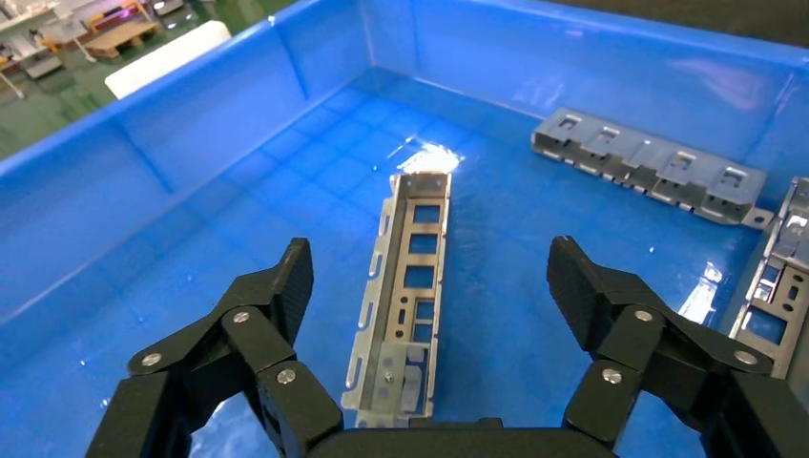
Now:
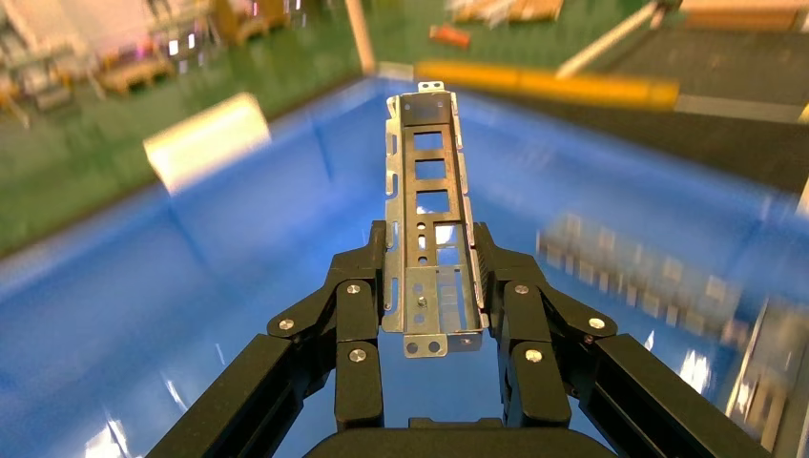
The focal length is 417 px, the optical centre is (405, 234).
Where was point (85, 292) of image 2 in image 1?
[36, 216]
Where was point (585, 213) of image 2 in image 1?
[588, 98]
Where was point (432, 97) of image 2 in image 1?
moved
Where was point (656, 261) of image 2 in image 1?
[670, 144]
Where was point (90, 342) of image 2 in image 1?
[54, 271]
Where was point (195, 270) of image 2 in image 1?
[162, 193]
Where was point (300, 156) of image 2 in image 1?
[267, 63]
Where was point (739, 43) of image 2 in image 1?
out of view
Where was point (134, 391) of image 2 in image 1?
[105, 318]
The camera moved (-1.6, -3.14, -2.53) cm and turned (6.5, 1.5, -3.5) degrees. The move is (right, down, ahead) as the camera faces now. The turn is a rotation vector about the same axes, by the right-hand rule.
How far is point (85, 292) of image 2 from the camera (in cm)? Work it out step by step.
Same point in image 1: (36, 216)
Lens distortion: small
Corrected for the turn = (36, 216) rotated by (-6.5, -1.5, 3.5) degrees = (17, 240)
Shift in x = 17 − 85 = -68 px
Pixels from centre = 17 − 405 = -388 px
Depth = (focal length × move right − pixels from centre × move ahead) / shift = (417 × (-1.6) − (-388) × (-2.53)) / (-68) = (-667.2 − 981.64) / (-68) = -1648.84 / (-68) = 24.2 cm
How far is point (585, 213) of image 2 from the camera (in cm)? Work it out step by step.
Same point in image 1: (588, 98)
Lens distortion: small
Corrected for the turn = (588, 98) rotated by (-6.5, -1.5, 3.5) degrees = (576, 160)
Shift in y = 160 − 213 = -53 px
Pixels from centre = 160 − 234 = -74 px
Depth = (focal length × move down − pixels from centre × move ahead) / shift = (417 × (-3.14) − (-74) × (-2.53)) / (-53) = (-1309.38 − 187.22) / (-53) = -1496.6 / (-53) = 28.2 cm
